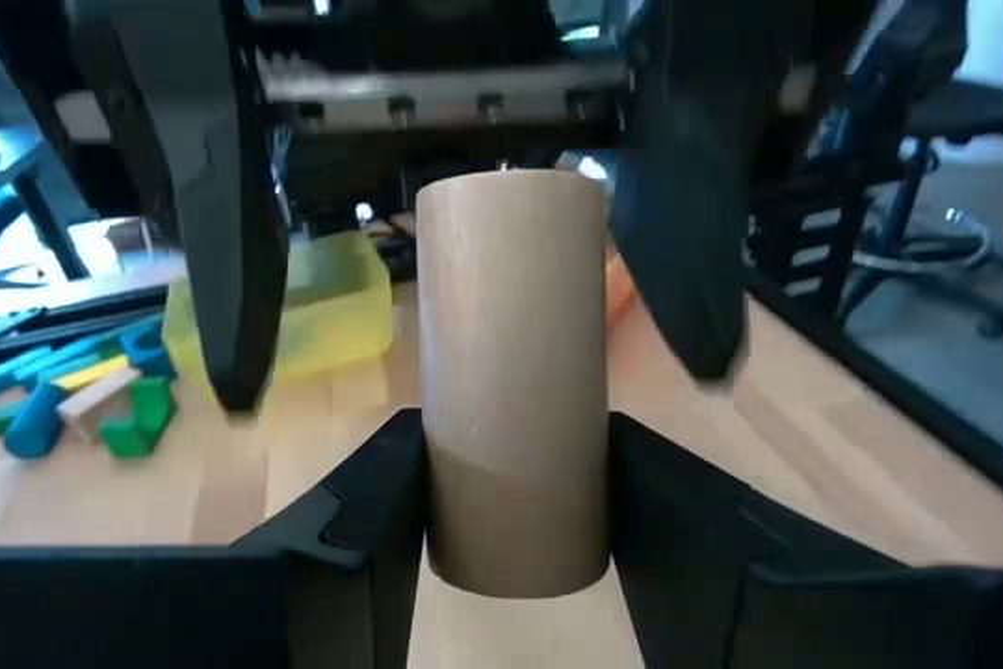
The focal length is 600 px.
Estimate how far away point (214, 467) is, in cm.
43.1
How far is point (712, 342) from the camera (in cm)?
8.8
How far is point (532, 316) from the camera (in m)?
0.084
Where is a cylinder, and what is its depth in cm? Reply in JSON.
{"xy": [513, 372], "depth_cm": 8.5}
